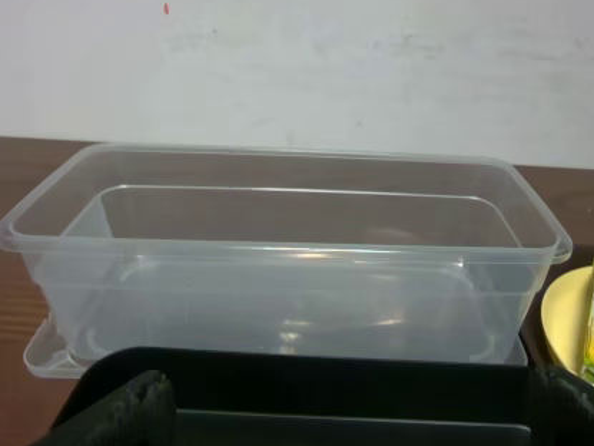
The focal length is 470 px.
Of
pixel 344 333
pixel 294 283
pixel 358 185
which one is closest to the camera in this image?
pixel 294 283

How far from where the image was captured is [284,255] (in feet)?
0.832

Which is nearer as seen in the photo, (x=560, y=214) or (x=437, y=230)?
(x=437, y=230)

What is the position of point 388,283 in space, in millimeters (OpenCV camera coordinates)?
(53, 35, 266)

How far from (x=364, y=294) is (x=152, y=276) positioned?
0.121m

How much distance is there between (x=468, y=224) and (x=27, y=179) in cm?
47.4

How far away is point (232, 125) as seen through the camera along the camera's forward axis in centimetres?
61.0

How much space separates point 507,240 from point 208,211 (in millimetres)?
232

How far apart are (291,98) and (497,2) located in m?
0.263

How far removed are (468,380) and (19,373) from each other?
28.1 cm

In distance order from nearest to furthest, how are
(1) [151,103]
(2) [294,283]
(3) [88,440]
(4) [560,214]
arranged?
(3) [88,440], (2) [294,283], (4) [560,214], (1) [151,103]

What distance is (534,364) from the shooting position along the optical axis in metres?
0.302

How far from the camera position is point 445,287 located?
26.7 cm

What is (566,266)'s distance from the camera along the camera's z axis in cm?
39.3

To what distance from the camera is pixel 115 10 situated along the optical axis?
55.5 cm

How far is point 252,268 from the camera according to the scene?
0.855ft

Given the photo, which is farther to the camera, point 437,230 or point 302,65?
point 302,65

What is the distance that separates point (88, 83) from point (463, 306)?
53.2 centimetres

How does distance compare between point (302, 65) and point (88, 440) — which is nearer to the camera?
point (88, 440)

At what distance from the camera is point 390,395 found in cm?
26.6

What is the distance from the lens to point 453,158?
35.6 centimetres

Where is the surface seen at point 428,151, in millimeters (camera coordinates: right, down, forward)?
(174, -94, 600)

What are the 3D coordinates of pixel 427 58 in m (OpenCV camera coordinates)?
(0.156, -0.196, 0.542)
